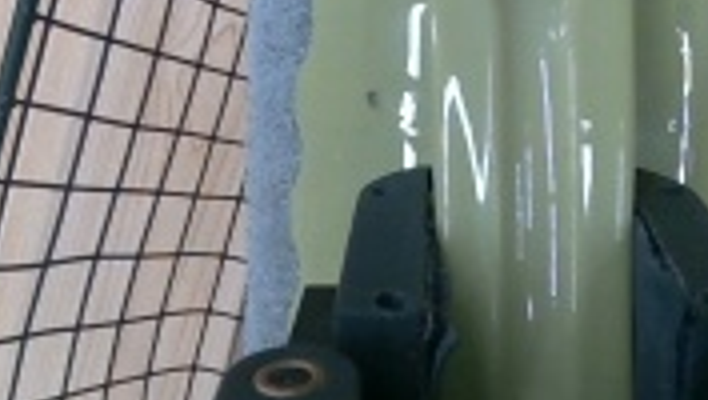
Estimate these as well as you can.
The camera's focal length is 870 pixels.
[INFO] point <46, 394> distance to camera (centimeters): 23
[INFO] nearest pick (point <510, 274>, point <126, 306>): point <510, 274>
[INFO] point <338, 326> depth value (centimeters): 8
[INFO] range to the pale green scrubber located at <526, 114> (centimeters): 9
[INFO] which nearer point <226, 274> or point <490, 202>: point <490, 202>
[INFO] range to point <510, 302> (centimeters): 9
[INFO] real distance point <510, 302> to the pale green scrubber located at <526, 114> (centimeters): 2
